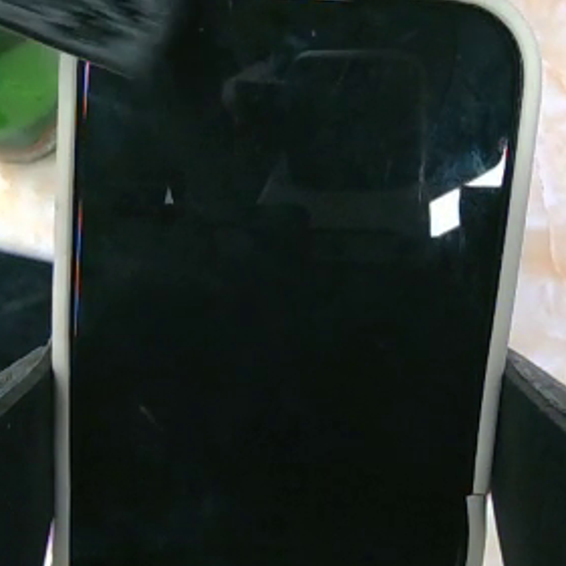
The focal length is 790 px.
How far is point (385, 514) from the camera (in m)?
0.134
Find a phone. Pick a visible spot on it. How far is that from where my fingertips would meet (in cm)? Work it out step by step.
Where the fingertips would meet: at (280, 367), depth: about 14.9 cm
Phone: at (293, 204), depth: about 12.5 cm
Ahead = object depth - fingertip depth = 12.5 - 14.9 = -2.4 cm
Right of the fingertips: about 0.3 cm
Down from the fingertips: about -2.9 cm
Distance = sqrt(ahead^2 + right^2 + down^2) = sqrt((-2.4)^2 + 0.3^2 + (-2.9)^2) = 3.8 cm
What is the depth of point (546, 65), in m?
0.469
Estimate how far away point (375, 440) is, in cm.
13.2
